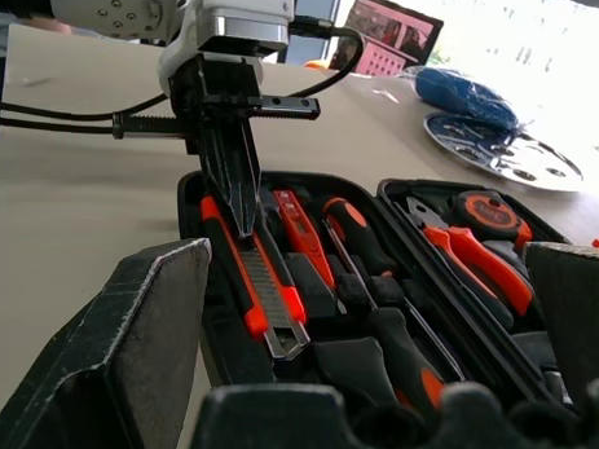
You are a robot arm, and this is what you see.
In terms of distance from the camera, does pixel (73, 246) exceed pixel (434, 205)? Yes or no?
No
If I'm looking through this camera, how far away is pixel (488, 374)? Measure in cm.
25.2 cm
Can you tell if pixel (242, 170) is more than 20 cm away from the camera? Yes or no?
Yes
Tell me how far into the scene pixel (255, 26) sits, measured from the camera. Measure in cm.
25.8 cm
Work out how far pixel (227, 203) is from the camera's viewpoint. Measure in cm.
29.1 cm
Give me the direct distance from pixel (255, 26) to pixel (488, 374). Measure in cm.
21.0 cm
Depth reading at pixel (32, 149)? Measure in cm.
37.1 cm
